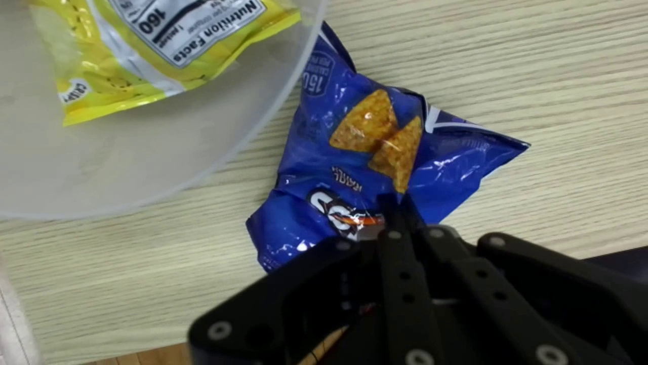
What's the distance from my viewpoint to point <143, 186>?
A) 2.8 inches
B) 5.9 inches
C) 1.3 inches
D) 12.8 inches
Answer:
B)
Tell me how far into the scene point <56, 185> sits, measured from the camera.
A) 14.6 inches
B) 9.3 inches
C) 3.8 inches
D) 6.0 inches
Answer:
D)
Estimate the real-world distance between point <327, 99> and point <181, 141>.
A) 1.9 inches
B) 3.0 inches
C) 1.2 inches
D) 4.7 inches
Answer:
B)
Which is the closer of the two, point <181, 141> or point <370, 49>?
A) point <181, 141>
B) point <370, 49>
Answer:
A)
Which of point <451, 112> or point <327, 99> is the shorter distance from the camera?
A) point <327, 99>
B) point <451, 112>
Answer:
A)
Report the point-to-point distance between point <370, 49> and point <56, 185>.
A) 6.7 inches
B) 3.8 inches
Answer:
A)
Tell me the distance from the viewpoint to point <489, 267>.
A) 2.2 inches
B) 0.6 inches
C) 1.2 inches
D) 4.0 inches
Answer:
D)
